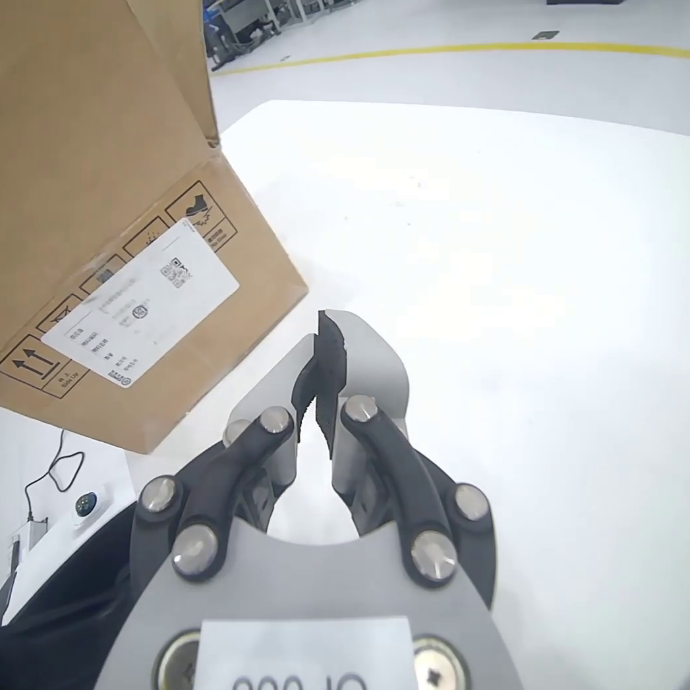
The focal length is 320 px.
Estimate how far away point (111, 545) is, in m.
0.620
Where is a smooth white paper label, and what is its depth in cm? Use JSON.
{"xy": [143, 304], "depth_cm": 24.6}
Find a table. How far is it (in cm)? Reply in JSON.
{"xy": [505, 262], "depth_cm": 26.4}
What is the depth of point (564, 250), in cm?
24.7
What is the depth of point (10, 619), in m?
0.544
